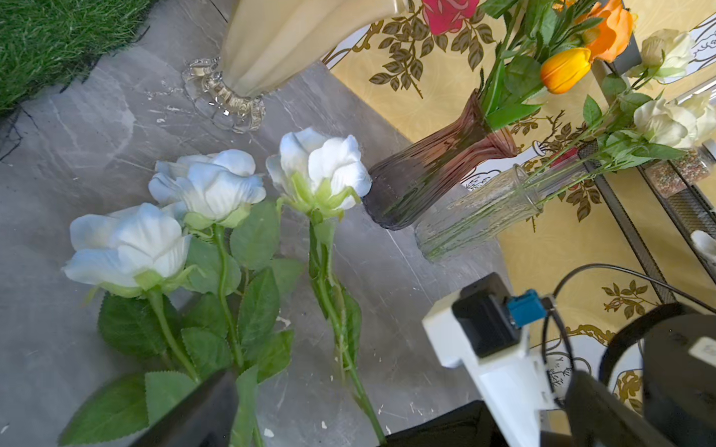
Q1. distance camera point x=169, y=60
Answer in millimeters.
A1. 374 mm

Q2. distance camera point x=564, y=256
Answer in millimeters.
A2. 774 mm

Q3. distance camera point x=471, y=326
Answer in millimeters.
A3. 177 mm

